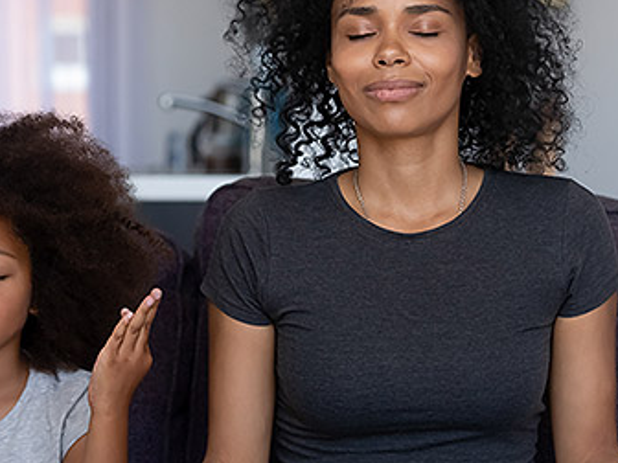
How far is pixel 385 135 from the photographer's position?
166cm

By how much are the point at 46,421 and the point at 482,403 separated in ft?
1.83

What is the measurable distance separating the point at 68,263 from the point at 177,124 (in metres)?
3.96

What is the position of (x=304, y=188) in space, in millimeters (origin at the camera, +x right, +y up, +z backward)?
(-6, 52, -1744)

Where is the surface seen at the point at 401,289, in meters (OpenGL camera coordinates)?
(0.11, -0.07, -1.63)

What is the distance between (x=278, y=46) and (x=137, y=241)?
315mm

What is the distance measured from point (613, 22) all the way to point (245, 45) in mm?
3638

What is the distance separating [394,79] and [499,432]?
419 mm

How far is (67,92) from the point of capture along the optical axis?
5694mm

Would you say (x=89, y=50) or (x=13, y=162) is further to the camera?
(x=89, y=50)

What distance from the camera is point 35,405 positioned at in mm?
1806

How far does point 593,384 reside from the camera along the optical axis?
1.64m

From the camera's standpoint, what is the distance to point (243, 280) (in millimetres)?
1678

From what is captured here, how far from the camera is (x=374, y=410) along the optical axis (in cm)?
159

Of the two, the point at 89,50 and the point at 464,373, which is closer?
the point at 464,373

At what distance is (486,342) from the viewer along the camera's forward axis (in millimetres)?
1611

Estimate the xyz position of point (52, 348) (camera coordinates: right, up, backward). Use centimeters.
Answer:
(-33, -15, -186)

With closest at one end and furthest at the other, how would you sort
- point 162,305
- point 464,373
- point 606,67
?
point 464,373 < point 162,305 < point 606,67

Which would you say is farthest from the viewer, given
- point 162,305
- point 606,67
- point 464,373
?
point 606,67

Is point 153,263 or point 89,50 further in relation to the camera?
point 89,50

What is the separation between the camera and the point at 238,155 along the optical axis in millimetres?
4600

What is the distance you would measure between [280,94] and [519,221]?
0.38 meters

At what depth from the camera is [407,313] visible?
5.31 ft
